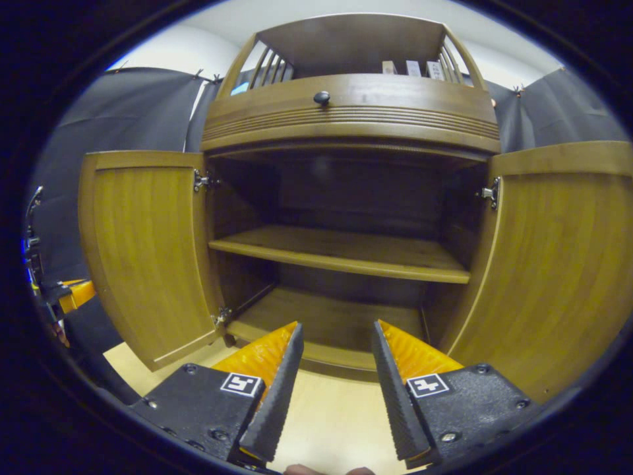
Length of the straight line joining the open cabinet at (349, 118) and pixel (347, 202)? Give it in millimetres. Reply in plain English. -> Taking depth into account, the open cabinet at (349, 118) and pixel (347, 202) are 337 mm apart.
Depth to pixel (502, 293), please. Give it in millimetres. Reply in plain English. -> Pixel (502, 293) has a depth from the camera of 177 mm.
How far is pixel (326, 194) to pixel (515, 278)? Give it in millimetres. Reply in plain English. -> The 3D distance between pixel (326, 194) and pixel (515, 278) comes to 518 mm.
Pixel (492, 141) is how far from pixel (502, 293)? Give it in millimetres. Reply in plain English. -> Going straight from pixel (502, 293) to pixel (492, 141) covers 241 mm.
